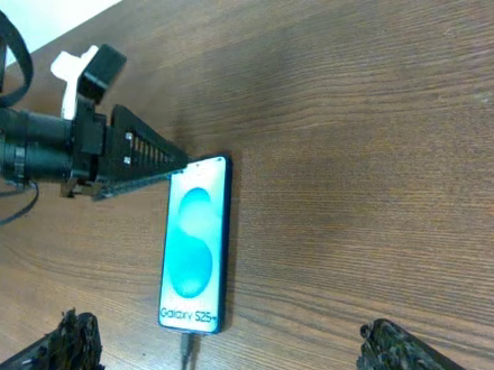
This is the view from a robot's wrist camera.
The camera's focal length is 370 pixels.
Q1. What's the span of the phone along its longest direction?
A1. 157mm

